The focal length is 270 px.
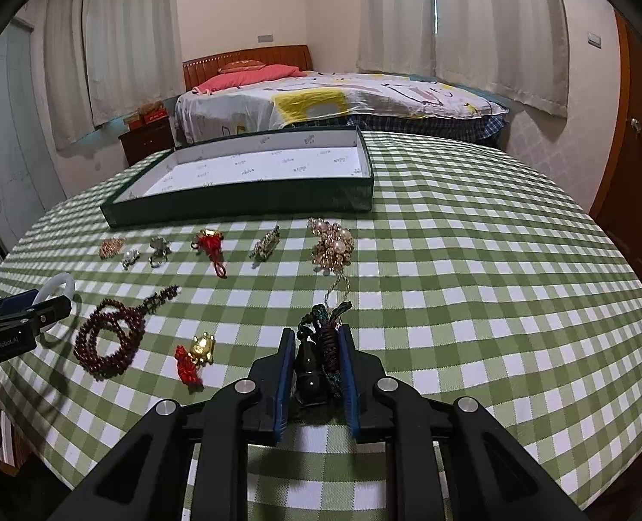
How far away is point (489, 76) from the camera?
1010mm

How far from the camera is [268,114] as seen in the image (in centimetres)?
57.4

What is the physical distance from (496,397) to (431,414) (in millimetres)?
76

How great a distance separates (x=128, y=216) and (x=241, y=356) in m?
0.24

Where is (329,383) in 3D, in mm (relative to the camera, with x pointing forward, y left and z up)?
(106, -4, -54)

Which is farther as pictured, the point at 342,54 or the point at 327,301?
the point at 342,54

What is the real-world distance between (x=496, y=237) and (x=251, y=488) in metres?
0.27

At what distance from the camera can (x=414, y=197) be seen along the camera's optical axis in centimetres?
26.3

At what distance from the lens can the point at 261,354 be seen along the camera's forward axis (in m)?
0.14

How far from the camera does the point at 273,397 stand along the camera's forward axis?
0.244 ft

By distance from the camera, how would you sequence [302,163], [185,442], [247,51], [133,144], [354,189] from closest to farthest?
[185,442], [354,189], [302,163], [133,144], [247,51]

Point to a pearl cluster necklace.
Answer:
(333, 247)

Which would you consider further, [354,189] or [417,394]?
[354,189]

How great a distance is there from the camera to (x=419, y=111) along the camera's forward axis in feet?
2.64

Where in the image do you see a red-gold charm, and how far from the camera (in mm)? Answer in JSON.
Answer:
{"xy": [195, 356], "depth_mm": 133}

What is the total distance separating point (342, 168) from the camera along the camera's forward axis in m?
0.32

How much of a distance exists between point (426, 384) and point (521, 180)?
15.34 inches

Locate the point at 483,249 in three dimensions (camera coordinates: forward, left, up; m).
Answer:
(0.195, -0.140, 0.010)

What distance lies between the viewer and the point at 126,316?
0.15 m

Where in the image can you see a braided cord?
(330, 347)
